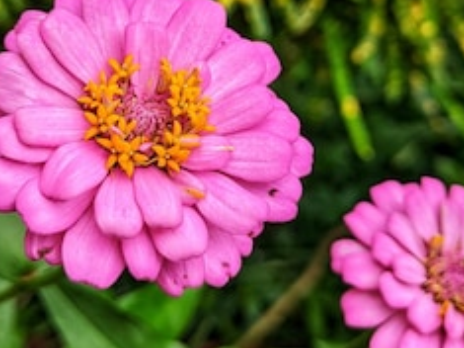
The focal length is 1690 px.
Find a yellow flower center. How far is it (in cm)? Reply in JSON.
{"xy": [145, 115], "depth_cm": 29.5}
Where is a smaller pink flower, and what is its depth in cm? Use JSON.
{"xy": [445, 289], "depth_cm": 33.7}
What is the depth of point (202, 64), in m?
0.299
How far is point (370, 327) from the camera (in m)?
0.333
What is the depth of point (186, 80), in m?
0.294
